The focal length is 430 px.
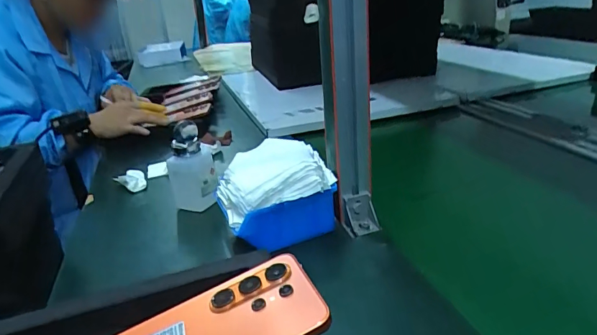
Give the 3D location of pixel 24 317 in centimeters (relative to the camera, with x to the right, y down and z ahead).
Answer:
(-19.8, 10.8, 30.8)

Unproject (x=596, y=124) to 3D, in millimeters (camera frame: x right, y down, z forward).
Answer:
(823, -120, 1175)

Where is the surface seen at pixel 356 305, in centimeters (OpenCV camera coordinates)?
(5.7, 13.6, 42.1)

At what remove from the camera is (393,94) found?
3.379 ft

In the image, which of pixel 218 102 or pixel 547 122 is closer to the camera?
pixel 547 122

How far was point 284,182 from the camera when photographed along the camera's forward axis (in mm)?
482

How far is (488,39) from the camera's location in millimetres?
1836

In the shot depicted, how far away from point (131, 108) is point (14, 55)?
282 millimetres

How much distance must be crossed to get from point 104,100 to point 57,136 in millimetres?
209

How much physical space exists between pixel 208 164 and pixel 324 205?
0.19 meters

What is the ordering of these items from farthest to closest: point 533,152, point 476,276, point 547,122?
point 476,276
point 533,152
point 547,122

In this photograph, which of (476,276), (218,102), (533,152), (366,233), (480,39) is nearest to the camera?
(366,233)

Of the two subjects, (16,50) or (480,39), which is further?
(480,39)

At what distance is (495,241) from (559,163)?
27.0 centimetres

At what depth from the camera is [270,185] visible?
0.48 m

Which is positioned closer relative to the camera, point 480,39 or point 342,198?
point 342,198

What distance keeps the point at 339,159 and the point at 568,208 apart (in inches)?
30.41

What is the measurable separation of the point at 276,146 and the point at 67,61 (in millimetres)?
854

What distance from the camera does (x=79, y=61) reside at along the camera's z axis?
128.0 centimetres

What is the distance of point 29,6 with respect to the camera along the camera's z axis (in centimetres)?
107.1

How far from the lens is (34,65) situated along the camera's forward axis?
1012mm

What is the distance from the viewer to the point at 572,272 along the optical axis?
1008 millimetres

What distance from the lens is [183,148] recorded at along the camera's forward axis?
0.60m
